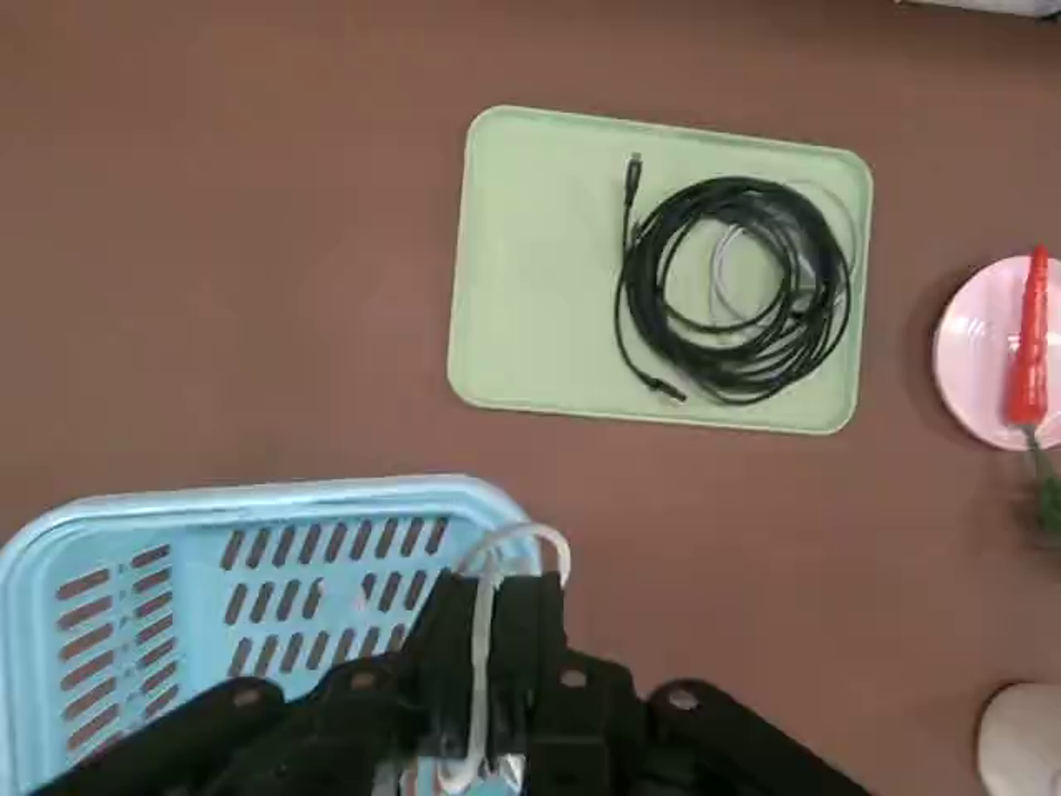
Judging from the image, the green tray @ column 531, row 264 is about 0.382 m long.
